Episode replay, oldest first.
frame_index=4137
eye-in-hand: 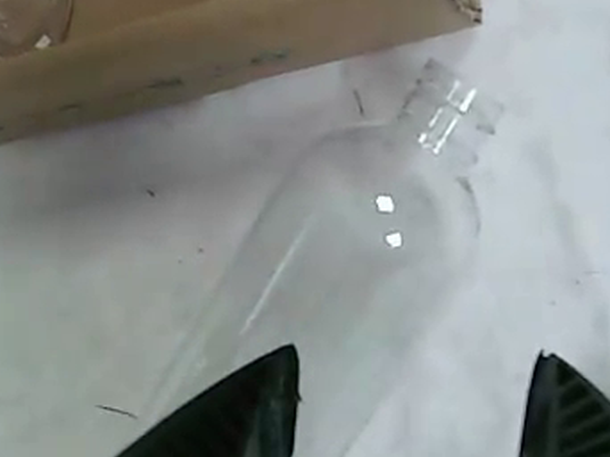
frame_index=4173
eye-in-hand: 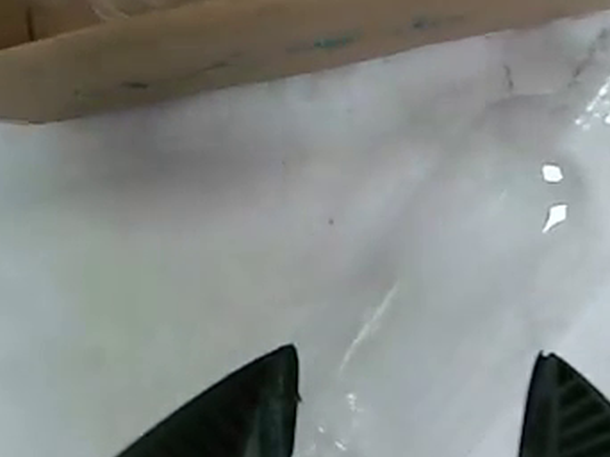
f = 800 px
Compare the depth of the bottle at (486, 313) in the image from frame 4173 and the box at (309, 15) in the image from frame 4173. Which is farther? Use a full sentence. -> In terms of distance to the camera, between the bottle at (486, 313) in the image from frame 4173 and the box at (309, 15) in the image from frame 4173 the larger belongs to the bottle.
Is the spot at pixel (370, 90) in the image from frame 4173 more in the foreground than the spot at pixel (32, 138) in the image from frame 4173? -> Yes.
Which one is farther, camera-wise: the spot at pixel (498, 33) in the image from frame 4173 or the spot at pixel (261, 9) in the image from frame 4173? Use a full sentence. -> Of the pair the spot at pixel (498, 33) in the image from frame 4173 and the spot at pixel (261, 9) in the image from frame 4173, the one farther out is the spot at pixel (498, 33) in the image from frame 4173.
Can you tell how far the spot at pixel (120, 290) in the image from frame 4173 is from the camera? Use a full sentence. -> Seen from the camera, the spot at pixel (120, 290) in the image from frame 4173 lies at a depth of 8.5 inches.
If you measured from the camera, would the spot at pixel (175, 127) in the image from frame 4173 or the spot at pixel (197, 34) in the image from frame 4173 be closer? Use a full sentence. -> Looking at the spot at pixel (175, 127) in the image from frame 4173 and the spot at pixel (197, 34) in the image from frame 4173, what sits nearer the lens is the spot at pixel (197, 34) in the image from frame 4173.
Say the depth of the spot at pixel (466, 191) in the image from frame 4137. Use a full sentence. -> The spot at pixel (466, 191) in the image from frame 4137 appears at a camera distance of 7.0 inches.
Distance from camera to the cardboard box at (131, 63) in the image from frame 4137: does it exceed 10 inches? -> No.
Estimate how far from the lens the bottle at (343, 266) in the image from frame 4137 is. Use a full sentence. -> Seen from the camera, the bottle at (343, 266) in the image from frame 4137 lies at a depth of 7.4 inches.
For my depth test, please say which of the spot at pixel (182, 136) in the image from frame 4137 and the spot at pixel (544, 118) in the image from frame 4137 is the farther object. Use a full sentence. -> Given the spot at pixel (182, 136) in the image from frame 4137 and the spot at pixel (544, 118) in the image from frame 4137, the farther one from the lens is the spot at pixel (182, 136) in the image from frame 4137.
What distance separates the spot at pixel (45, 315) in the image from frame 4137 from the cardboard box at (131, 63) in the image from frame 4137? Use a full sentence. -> Taking depth into account, the spot at pixel (45, 315) in the image from frame 4137 and the cardboard box at (131, 63) in the image from frame 4137 are 3.5 inches apart.
